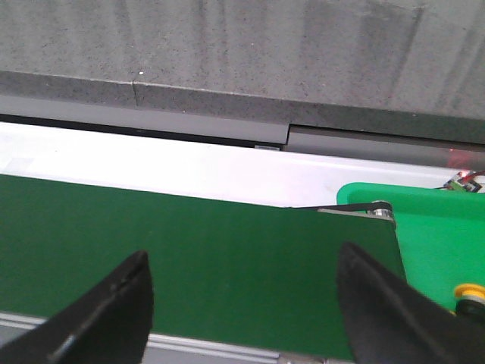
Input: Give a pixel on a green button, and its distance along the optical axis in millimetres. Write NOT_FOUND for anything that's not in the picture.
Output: NOT_FOUND
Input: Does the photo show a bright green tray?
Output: yes
